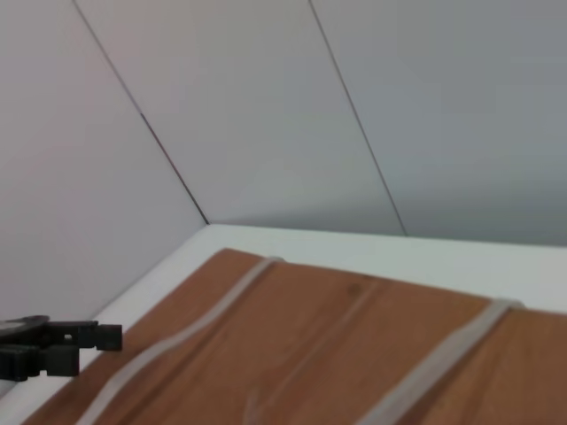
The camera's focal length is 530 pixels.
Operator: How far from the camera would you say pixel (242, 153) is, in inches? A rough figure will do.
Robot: 34 inches
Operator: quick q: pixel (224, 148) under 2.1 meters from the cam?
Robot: yes
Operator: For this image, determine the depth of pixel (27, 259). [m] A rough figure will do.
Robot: 0.86 meters
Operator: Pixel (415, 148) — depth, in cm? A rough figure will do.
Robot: 65 centimeters
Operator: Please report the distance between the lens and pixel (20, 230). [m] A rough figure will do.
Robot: 0.85 meters
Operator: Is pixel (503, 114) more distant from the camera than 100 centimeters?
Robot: no
